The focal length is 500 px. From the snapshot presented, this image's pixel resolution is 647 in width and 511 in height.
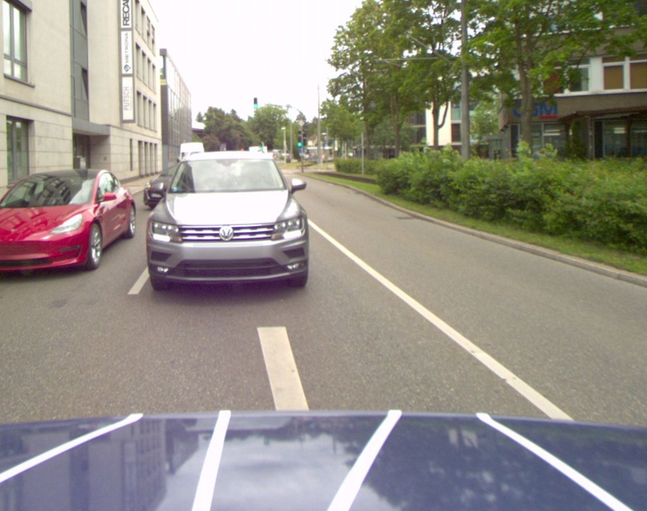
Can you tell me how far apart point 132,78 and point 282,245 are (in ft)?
83.3

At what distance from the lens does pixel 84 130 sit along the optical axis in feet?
63.4

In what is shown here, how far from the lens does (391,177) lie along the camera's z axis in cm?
1767

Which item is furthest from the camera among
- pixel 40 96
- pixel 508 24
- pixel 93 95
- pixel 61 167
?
pixel 93 95

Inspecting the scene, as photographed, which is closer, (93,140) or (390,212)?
(390,212)

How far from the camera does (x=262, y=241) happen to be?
522 centimetres

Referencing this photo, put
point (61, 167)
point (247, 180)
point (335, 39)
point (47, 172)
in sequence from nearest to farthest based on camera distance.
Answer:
point (247, 180)
point (47, 172)
point (61, 167)
point (335, 39)

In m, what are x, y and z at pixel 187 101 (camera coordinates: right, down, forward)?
(-21.03, -23.37, 72.61)

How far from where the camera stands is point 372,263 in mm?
8212

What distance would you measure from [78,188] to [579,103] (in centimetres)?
2754

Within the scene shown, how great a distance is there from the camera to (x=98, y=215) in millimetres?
7299

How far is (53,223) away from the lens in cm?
651

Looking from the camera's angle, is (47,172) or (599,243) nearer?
(599,243)

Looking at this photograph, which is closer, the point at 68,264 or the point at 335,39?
the point at 68,264

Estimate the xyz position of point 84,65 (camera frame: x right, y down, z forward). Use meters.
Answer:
(-12.52, -9.79, 23.42)

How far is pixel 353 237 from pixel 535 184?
350cm

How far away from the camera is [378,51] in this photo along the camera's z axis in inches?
1348

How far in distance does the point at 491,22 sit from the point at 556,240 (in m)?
15.6

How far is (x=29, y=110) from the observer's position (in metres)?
13.6

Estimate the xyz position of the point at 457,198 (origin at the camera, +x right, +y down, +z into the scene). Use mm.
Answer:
(3142, -1491, 13161)

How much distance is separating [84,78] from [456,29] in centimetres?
1984

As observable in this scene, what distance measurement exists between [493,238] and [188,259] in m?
7.06

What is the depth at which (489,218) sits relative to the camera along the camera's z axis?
11.5m
